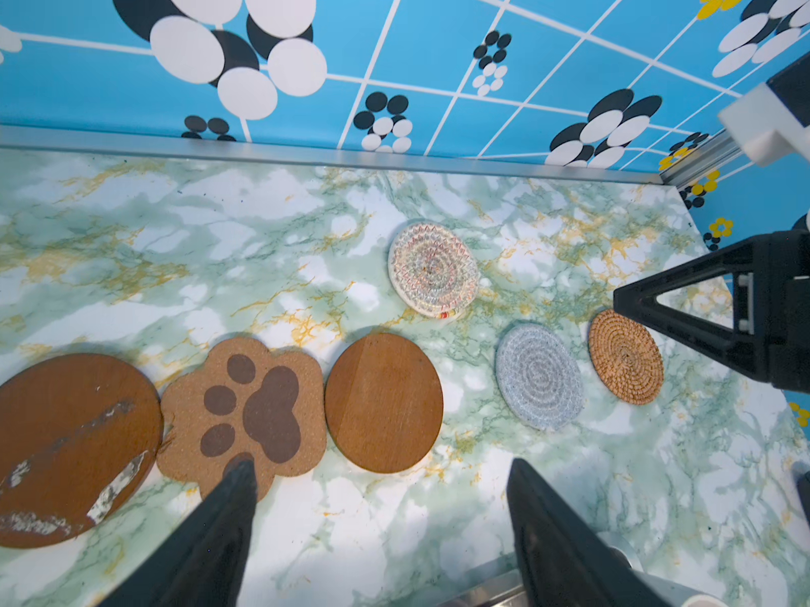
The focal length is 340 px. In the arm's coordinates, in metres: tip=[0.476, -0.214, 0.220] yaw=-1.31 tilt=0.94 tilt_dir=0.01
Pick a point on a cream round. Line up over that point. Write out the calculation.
Cream round: at (434, 272)
Spot straight below the gripper: (294, 462)
Offset right in the picture ≈ 0.133 m
Offset up in the picture ≈ 0.173 m
Picture right, in the arm's axes = (cos(yaw), sin(yaw)) = (cos(-1.31), sin(-1.31)) = (0.258, -0.966)
Picture up, in the arm's axes = (-sin(yaw), cos(yaw)) = (0.966, 0.258)
Move = offset right × picture right + offset up × picture up = 0.133 × (0.258, -0.966) + 0.173 × (0.966, 0.258) = (0.201, -0.084) m
New position = tip + move = (0.476, -0.214) + (0.201, -0.084) = (0.677, -0.298) m
Distance to move = √(0.201² + (-0.084)²) = 0.218 m
Lined up before moving (within 0.02 m)? 0.218 ≥ 0.02, so no
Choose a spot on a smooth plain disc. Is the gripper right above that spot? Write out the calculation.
Smooth plain disc: at (384, 402)
Spot straight below the gripper: (294, 462)
Offset right in the picture ≈ 0.074 m
Offset up in the picture ≈ 0.044 m
Picture right, in the arm's axes = (cos(yaw), sin(yaw)) = (cos(-1.31), sin(-1.31)) = (0.258, -0.966)
Picture up, in the arm's axes = (-sin(yaw), cos(yaw)) = (0.966, 0.258)
Move = offset right × picture right + offset up × picture up = 0.074 × (0.258, -0.966) + 0.044 × (0.966, 0.258) = (0.062, -0.060) m
New position = tip + move = (0.476, -0.214) + (0.062, -0.060) = (0.538, -0.274) m
Distance to move = √(0.062² + (-0.060)²) = 0.086 m
Lined up (within 0.02 m)? 0.086 ≥ 0.02, so no
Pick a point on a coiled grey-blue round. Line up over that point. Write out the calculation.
Coiled grey-blue round: at (539, 375)
Spot straight below the gripper: (294, 462)
Offset right in the picture ≈ 0.249 m
Offset up in the picture ≈ 0.075 m
Picture right, in the arm's axes = (cos(yaw), sin(yaw)) = (cos(-1.31), sin(-1.31)) = (0.258, -0.966)
Picture up, in the arm's axes = (-sin(yaw), cos(yaw)) = (0.966, 0.258)
Move = offset right × picture right + offset up × picture up = 0.249 × (0.258, -0.966) + 0.075 × (0.966, 0.258) = (0.137, -0.221) m
New position = tip + move = (0.476, -0.214) + (0.137, -0.221) = (0.613, -0.435) m
Distance to move = √(0.137² + (-0.221)²) = 0.260 m
Lined up before moving (within 0.02 m)? 0.260 ≥ 0.02, so no
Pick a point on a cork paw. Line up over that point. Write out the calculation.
Cork paw: at (247, 415)
Spot straight below the gripper: (294, 462)
Offset right in the picture ≈ -0.039 m
Offset up in the picture ≈ 0.032 m
Picture right, in the arm's axes = (cos(yaw), sin(yaw)) = (cos(-1.31), sin(-1.31)) = (0.258, -0.966)
Picture up, in the arm's axes = (-sin(yaw), cos(yaw)) = (0.966, 0.258)
Move = offset right × picture right + offset up × picture up = -0.039 × (0.258, -0.966) + 0.032 × (0.966, 0.258) = (0.021, 0.046) m
New position = tip + move = (0.476, -0.214) + (0.021, 0.046) = (0.497, -0.168) m
Distance to move = √(0.021² + 0.046²) = 0.051 m
Lined up before moving (within 0.02 m)? 0.051 ≥ 0.02, so no
